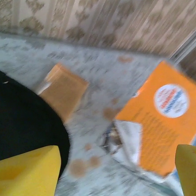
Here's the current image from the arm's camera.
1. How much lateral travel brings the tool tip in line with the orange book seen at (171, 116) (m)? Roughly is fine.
0.08 right
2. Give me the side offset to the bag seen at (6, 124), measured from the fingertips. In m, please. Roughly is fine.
0.19 left
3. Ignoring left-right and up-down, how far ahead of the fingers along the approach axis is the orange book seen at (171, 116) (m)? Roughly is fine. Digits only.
0.13
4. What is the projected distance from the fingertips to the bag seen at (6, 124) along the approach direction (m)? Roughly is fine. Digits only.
0.17
